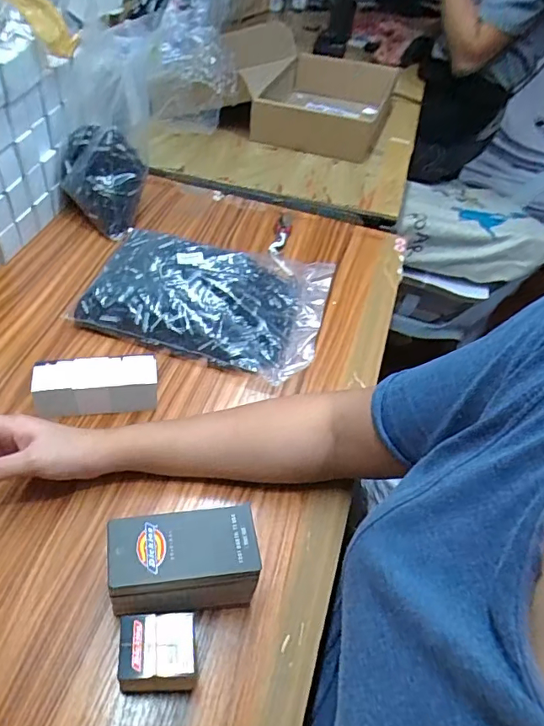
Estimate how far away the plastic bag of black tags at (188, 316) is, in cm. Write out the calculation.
Edges: (97, 274), (320, 328)
Real span ≈ 27.9 cm
Apparent span = √((320 - 97)² + (328 - 274)²) = 229 px
Focal length ≈ 490 px
Distance from the camera = focal length × real span / apparent span = 490 × 27.9 / 229 = 59.7 cm
